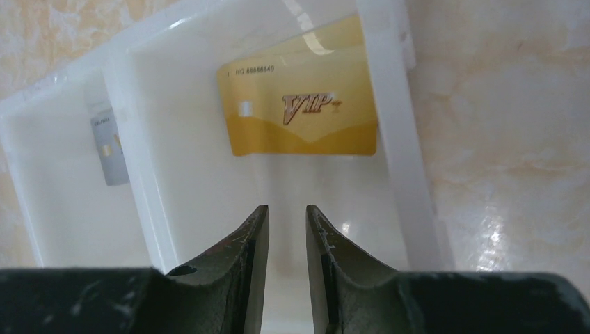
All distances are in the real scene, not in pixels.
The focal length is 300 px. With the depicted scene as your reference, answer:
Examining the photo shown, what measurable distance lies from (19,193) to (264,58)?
0.608ft

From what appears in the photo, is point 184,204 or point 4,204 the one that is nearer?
point 184,204

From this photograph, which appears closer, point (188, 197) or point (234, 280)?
point (234, 280)

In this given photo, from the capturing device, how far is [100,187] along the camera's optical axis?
0.788ft

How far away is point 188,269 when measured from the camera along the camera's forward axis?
72 mm

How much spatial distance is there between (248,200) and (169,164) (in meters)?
0.065

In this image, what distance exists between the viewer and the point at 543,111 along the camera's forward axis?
0.140 meters

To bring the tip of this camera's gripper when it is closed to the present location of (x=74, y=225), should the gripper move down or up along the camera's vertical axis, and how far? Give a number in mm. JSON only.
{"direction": "down", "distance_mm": 22}

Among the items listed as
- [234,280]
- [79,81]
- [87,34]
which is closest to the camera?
[234,280]

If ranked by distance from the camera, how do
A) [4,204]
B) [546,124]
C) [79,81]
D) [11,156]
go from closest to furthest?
[546,124]
[79,81]
[11,156]
[4,204]

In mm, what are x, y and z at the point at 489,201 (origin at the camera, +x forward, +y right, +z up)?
(155, 101, -17)

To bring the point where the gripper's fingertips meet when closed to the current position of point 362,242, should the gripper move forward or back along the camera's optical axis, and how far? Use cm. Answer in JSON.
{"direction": "forward", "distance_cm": 3.5}

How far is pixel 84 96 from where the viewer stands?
19.0cm

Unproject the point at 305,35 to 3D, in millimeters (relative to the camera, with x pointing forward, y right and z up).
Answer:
(161, 5, 72)

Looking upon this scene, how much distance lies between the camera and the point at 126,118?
143 millimetres

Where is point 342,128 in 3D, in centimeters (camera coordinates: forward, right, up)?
(16.2, 2.6, 2.2)

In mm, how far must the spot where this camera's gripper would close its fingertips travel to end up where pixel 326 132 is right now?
48

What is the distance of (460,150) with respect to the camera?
0.514 feet

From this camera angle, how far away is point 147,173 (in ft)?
0.481

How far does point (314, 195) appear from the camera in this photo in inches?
7.54

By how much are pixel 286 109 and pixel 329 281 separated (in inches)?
4.52

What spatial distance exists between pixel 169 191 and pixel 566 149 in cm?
19.3

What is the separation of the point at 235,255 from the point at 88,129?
213mm

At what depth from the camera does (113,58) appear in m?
0.139

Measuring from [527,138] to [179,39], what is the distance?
0.170m

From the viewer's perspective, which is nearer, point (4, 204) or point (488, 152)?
point (488, 152)

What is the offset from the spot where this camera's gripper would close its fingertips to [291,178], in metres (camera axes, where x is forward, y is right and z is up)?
(0.047, 0.002, 0.014)
